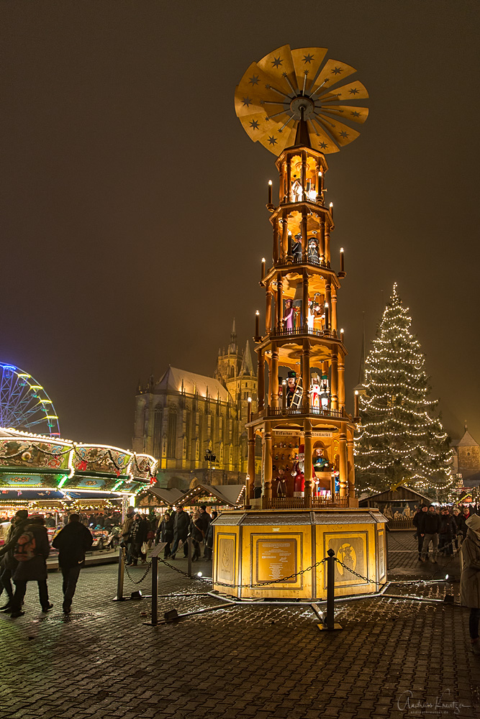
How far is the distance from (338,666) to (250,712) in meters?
1.75

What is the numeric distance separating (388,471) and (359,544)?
2028cm

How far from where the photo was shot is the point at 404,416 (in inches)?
1200

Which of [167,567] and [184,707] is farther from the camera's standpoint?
[167,567]

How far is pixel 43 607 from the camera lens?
396 inches

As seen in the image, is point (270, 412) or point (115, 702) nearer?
point (115, 702)

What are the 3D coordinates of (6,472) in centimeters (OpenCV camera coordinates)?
(-559, 270, 1305)

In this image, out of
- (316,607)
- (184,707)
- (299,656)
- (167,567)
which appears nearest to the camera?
(184,707)

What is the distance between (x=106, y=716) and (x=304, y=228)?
11.0 metres

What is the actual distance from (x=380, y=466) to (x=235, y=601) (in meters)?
21.2

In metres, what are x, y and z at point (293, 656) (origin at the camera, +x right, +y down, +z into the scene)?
(0.66, 3.64, 6.68)

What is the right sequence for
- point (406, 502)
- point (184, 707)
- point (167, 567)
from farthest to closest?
point (406, 502) > point (167, 567) > point (184, 707)

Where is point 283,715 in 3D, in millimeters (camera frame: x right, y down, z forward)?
(379, 3125, 4785)

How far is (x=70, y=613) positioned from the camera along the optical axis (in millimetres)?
9672

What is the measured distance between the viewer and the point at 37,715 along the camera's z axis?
4816 mm

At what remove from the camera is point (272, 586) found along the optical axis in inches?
417

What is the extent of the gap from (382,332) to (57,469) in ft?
74.2

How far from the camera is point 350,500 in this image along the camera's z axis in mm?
12281

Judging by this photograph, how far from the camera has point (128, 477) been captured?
674 inches

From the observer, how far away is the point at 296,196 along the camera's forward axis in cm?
1417

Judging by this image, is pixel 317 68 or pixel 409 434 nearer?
pixel 317 68

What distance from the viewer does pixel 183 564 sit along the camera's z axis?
1836cm

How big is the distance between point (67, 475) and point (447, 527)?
1229 centimetres
